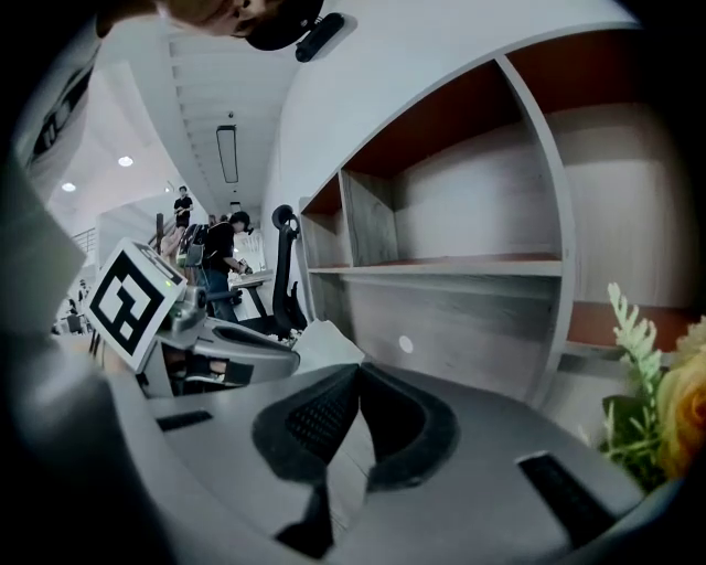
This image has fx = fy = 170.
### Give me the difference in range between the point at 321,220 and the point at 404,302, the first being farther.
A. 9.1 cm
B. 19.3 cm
B.

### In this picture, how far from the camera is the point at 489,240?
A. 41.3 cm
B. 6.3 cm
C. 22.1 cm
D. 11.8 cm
C.

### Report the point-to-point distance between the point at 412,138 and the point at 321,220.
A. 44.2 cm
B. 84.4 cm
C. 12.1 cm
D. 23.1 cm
A.

